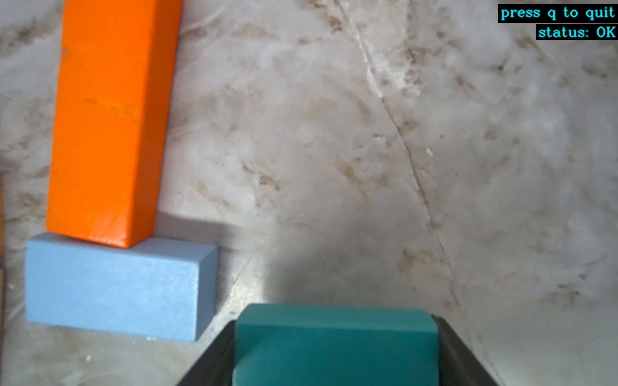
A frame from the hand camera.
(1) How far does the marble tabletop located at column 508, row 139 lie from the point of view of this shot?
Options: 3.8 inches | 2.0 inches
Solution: 3.8 inches
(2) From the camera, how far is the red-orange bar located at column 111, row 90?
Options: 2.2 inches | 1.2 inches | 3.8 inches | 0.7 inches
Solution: 3.8 inches
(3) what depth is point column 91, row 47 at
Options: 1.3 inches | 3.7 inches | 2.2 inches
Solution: 3.7 inches
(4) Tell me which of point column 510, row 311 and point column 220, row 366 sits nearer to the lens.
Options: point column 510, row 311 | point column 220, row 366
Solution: point column 220, row 366
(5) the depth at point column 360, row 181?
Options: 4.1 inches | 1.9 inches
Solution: 4.1 inches
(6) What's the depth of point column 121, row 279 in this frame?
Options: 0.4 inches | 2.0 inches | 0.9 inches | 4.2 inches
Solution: 4.2 inches
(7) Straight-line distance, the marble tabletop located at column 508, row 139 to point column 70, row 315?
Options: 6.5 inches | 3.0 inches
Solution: 6.5 inches
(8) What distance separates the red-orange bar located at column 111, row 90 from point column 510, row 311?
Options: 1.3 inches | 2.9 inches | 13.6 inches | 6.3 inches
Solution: 6.3 inches
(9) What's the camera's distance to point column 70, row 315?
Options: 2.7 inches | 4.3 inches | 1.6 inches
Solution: 4.3 inches
